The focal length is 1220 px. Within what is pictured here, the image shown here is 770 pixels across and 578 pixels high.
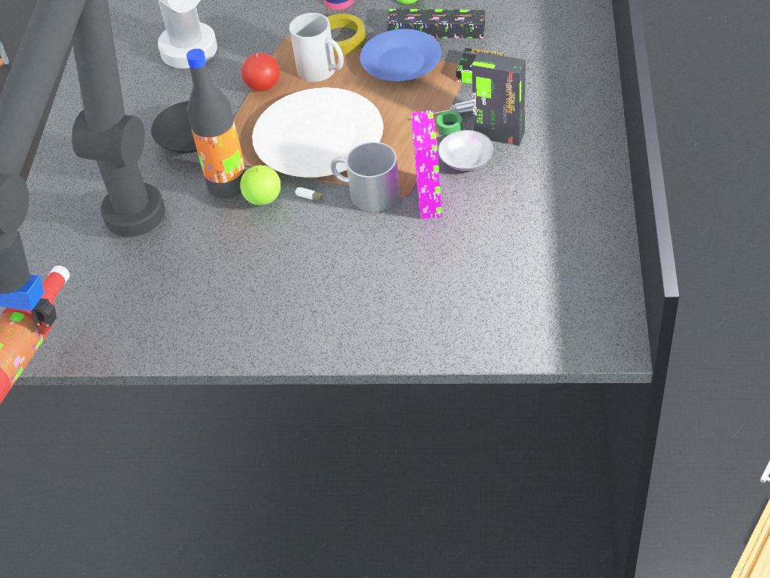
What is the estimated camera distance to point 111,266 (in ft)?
7.031

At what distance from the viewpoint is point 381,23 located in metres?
2.526

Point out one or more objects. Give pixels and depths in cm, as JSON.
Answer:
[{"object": "screwdriver", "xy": [459, 107], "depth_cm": 230.8}, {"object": "mug", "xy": [314, 47], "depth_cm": 235.6}]

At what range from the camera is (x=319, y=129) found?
232.1cm

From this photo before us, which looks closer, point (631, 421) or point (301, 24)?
point (631, 421)

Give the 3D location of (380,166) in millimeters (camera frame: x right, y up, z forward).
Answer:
(-9, 220, 2207)

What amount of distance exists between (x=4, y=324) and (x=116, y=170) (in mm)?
362

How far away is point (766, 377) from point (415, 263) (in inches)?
47.27

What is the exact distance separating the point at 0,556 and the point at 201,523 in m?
0.455

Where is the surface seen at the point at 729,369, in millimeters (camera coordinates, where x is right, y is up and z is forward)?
(821, -191, 2921)

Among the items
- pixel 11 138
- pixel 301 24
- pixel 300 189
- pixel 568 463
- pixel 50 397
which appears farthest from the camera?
pixel 50 397

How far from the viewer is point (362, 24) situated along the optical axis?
248.6 cm

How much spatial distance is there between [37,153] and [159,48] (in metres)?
0.334

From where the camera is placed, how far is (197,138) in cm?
212.9

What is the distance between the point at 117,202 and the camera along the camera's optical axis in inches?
84.69

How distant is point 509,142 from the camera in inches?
88.90

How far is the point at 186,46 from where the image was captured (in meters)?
2.465

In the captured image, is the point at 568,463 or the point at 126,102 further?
the point at 568,463
